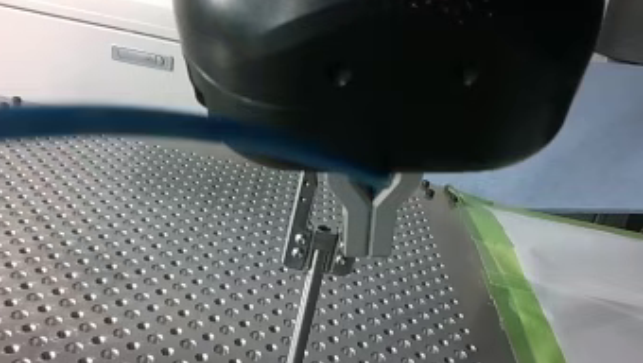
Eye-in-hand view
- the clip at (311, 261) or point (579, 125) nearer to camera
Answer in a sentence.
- From the camera's viewpoint, the closer of the clip at (311, 261) and point (579, 125) is the clip at (311, 261).
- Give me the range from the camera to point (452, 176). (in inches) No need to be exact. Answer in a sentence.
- Measured from the camera, point (452, 176) is 31 inches away.
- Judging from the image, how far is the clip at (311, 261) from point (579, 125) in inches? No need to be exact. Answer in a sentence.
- The distance from the clip at (311, 261) to point (579, 125) is 31 inches.
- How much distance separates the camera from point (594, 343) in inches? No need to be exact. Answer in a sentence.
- The range from the camera to point (594, 343) is 18 inches.
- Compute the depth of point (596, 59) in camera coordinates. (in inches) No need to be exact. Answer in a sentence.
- The distance from the camera to point (596, 59) is 50 inches.
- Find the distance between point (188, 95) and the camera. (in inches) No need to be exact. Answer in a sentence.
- The picture puts point (188, 95) at a depth of 46 inches.
